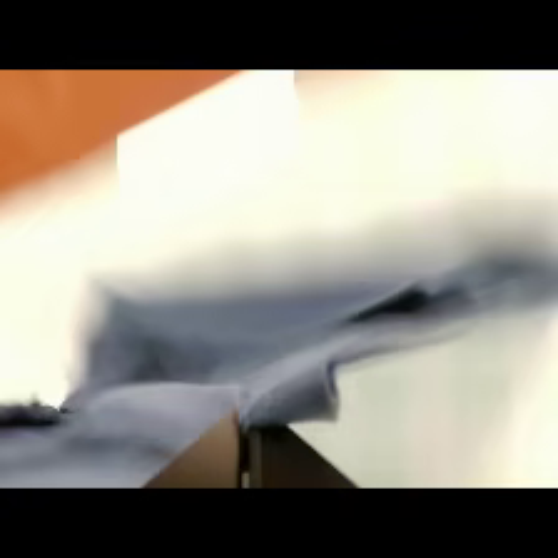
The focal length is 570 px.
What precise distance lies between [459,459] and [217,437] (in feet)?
1.080

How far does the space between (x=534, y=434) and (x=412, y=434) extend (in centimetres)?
8.8

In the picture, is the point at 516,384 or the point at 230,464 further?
the point at 516,384

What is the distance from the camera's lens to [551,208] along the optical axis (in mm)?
420

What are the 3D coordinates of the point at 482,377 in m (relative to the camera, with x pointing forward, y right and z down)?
(0.434, 0.182, 0.051)

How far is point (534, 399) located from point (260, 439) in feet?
1.055

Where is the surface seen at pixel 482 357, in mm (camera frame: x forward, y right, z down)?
(436, 183, 36)

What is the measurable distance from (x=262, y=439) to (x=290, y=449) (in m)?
0.011

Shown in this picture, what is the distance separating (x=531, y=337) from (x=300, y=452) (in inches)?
12.96

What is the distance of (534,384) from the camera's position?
413mm

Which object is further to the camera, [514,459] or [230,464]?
[514,459]

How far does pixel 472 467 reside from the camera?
1.404 ft

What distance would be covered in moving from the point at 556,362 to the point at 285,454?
1.093ft

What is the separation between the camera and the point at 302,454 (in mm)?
153

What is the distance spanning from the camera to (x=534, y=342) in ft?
1.369

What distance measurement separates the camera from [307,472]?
0.457 ft

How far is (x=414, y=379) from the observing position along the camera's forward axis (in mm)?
459

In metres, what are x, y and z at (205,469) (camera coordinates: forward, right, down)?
(0.140, -0.009, 0.039)

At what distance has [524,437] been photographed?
0.410m

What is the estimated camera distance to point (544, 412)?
0.406 metres
